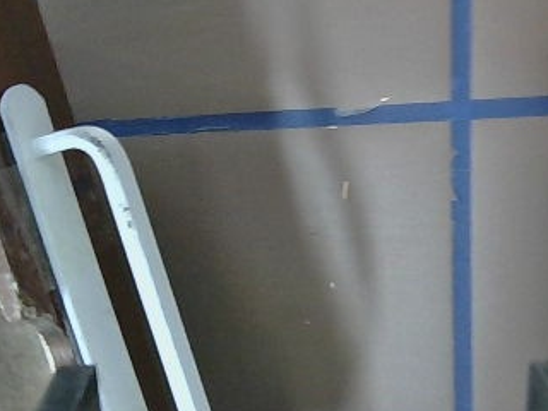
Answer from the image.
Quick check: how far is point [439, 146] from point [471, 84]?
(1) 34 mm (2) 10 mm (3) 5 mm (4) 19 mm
1

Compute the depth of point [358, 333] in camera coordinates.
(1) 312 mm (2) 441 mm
2

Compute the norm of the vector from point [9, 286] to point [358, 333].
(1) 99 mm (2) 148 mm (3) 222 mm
3

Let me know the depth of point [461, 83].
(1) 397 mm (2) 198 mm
1

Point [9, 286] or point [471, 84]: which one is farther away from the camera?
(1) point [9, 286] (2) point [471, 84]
2

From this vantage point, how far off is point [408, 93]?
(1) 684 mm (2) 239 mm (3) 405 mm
3

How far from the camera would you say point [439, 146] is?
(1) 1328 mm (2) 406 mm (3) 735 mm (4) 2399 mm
2

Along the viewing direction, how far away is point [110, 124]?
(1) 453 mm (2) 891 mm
1

